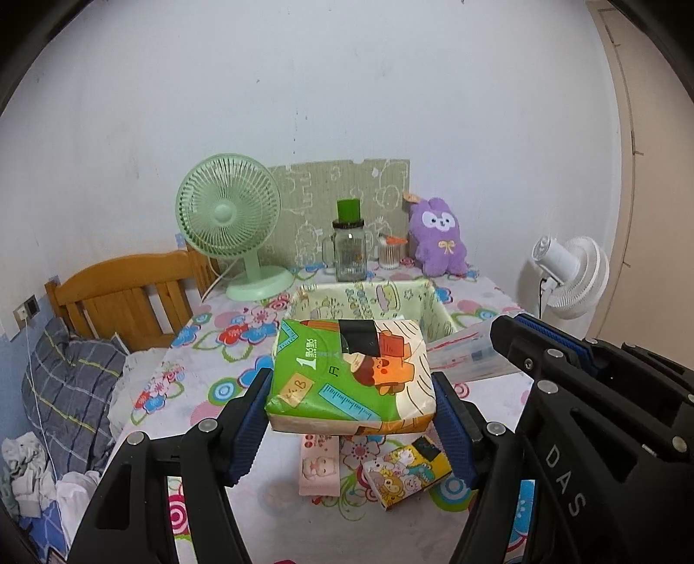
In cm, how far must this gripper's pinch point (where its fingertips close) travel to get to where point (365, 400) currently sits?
2.8

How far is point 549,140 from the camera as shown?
59.6cm

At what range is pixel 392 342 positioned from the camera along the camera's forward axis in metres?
0.125

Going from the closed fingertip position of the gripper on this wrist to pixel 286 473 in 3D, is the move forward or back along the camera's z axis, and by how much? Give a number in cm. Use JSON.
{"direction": "forward", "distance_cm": 10.1}

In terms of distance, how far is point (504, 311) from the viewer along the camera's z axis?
472mm

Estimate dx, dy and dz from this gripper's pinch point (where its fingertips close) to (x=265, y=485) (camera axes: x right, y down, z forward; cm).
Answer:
(-8.6, 15.1, 8.7)

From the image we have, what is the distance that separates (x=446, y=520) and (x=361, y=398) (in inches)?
7.58

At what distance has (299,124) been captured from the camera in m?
0.561

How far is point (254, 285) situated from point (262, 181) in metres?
0.248

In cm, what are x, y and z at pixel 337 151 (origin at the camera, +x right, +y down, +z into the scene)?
(-3.2, -39.0, 60.9)

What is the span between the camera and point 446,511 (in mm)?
180

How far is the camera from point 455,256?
0.615 metres

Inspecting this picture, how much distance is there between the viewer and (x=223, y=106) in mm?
501

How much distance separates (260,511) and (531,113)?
1.127 m

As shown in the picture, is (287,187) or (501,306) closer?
(501,306)

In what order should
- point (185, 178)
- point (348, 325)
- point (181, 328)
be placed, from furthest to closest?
1. point (181, 328)
2. point (185, 178)
3. point (348, 325)

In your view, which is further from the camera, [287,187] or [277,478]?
[287,187]

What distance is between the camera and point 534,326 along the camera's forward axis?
10.8 centimetres

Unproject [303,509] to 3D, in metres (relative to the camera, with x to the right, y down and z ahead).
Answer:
(-0.044, 0.195, 0.195)

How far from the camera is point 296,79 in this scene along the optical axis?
1.621 ft

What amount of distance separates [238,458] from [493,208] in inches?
34.54

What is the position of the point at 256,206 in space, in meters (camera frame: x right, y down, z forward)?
(-0.174, -0.179, 0.453)

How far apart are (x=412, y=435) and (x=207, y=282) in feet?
2.195

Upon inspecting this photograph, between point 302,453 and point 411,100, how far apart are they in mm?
788

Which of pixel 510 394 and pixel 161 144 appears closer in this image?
pixel 510 394

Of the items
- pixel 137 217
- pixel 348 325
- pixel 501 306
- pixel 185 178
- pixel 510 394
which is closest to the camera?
pixel 348 325

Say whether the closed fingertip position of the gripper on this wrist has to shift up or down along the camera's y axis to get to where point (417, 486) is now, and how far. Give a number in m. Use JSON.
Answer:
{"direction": "down", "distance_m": 0.128}
